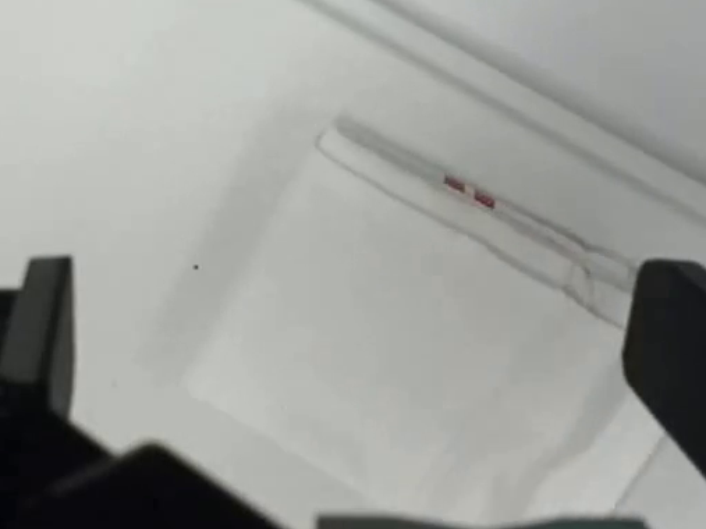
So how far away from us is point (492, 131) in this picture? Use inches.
approximately 18.3 inches
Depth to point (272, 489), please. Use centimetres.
approximately 51.4 centimetres
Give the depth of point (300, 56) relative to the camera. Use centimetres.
approximately 45.5 centimetres
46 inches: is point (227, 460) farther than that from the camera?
no
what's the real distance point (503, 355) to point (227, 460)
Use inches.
approximately 5.6 inches
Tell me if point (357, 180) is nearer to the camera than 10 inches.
no
